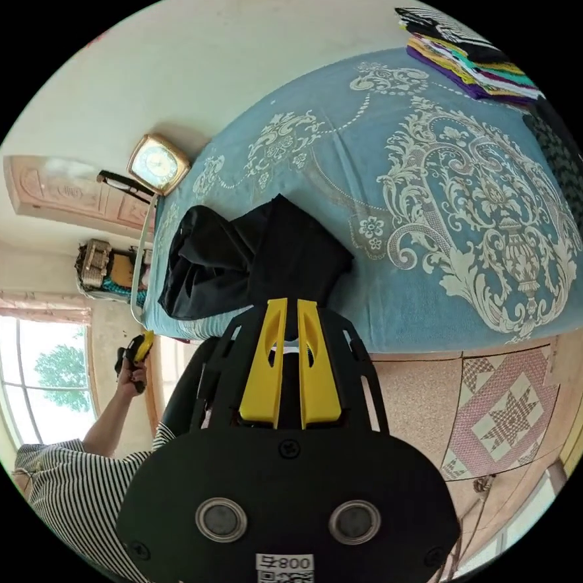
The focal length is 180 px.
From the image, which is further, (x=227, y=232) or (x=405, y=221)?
(x=227, y=232)

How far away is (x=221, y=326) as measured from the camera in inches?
12.88

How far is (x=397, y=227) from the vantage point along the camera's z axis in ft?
0.598

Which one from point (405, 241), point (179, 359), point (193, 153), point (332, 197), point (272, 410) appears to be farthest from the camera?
point (179, 359)

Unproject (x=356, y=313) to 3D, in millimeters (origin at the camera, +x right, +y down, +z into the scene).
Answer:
(71, 23, 193)

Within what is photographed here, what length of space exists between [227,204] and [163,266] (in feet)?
1.292

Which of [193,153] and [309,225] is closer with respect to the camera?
[309,225]

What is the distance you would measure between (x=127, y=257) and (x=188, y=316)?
66.09 inches

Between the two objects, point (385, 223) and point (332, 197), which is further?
point (332, 197)

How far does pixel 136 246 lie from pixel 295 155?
5.925 feet

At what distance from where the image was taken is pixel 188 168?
62.2 centimetres

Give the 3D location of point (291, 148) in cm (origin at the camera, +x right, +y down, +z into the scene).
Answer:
(0.1, -28.0, 30.5)

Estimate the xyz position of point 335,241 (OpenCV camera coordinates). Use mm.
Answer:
(53, -61, 218)

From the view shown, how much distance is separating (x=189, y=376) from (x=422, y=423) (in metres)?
0.687

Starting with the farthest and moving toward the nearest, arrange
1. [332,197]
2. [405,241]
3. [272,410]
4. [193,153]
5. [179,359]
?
[179,359] → [193,153] → [332,197] → [405,241] → [272,410]

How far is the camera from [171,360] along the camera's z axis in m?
1.498

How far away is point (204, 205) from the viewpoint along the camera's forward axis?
46.8 cm

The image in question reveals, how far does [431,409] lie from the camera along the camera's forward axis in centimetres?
40.3

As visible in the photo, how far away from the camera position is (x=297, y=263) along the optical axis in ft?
0.761

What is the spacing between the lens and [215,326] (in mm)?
335

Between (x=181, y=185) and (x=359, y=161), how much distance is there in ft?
2.501

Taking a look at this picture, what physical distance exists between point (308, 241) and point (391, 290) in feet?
0.380

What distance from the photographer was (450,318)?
0.137 metres
